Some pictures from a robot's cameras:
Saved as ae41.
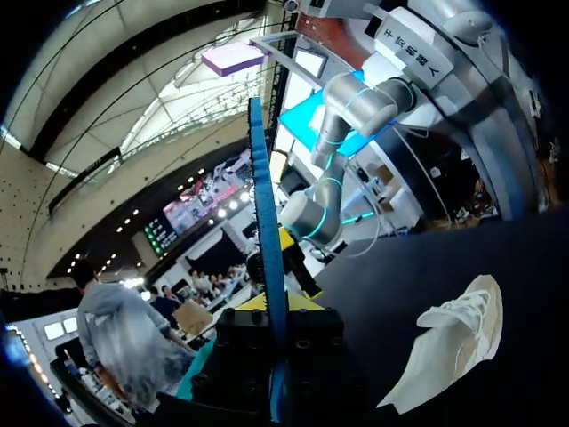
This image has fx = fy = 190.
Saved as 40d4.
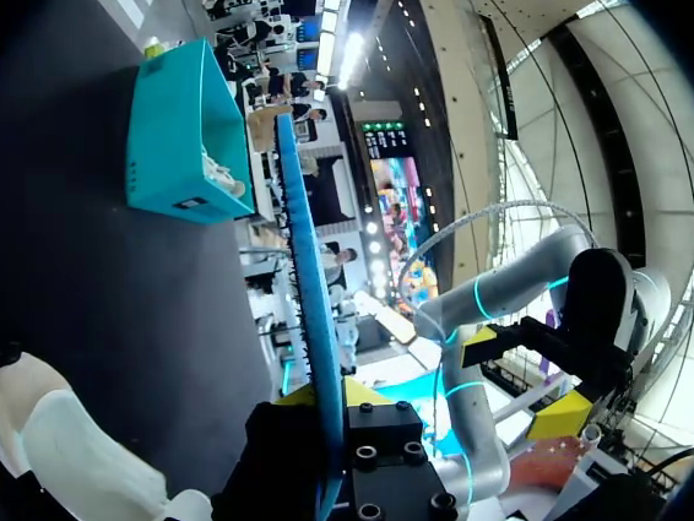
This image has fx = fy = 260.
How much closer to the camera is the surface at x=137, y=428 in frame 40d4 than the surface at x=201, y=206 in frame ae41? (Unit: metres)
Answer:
6.24 meters
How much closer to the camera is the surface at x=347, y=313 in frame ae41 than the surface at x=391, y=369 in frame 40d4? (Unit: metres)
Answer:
4.14 meters
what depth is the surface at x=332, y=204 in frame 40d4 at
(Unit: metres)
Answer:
~6.77 meters
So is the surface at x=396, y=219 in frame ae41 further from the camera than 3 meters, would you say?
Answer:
No
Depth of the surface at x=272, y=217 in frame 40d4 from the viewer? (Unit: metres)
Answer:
~2.51 meters
